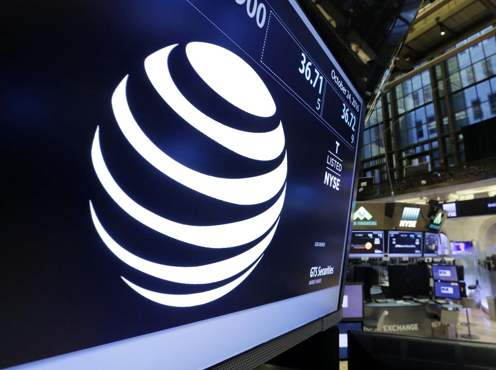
Edge to edge, the computer monitor at x=409, y=280 spans 1.6ft.
